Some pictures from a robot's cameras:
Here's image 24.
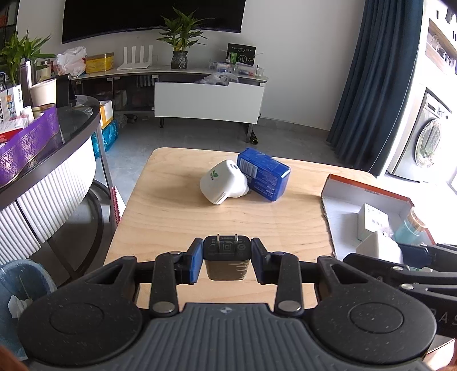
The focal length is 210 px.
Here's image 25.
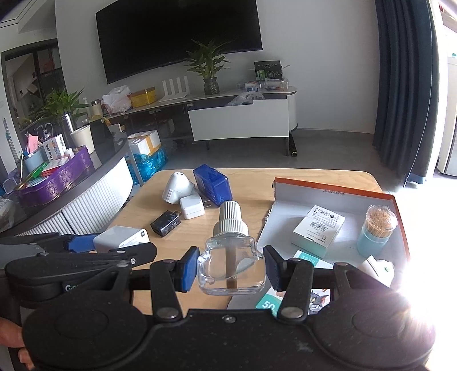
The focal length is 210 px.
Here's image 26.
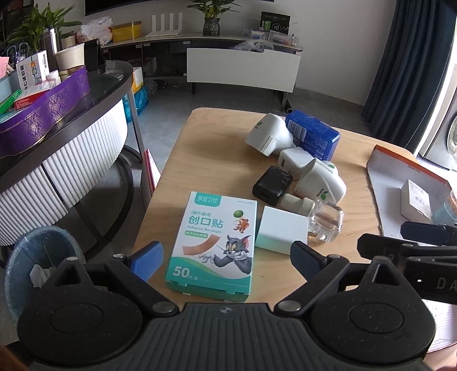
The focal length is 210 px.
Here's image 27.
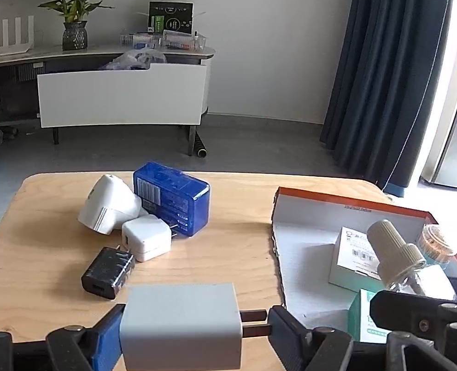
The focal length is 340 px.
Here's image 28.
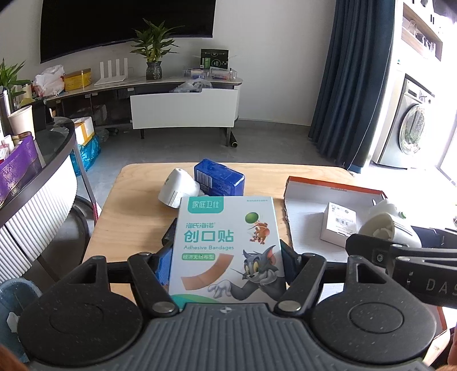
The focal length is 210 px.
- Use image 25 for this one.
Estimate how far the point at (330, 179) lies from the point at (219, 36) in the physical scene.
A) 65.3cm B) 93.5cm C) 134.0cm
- C) 134.0cm
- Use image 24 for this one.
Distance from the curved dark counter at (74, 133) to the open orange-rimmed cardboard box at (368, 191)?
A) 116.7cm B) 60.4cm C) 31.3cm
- B) 60.4cm
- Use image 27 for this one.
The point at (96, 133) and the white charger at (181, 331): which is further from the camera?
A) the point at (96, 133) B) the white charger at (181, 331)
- A) the point at (96, 133)
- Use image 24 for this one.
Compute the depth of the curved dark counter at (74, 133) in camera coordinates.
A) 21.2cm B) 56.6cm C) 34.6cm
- C) 34.6cm
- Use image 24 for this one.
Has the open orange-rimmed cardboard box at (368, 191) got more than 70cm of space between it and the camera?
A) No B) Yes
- A) No
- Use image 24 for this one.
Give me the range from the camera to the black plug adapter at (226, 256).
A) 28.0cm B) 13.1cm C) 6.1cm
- B) 13.1cm
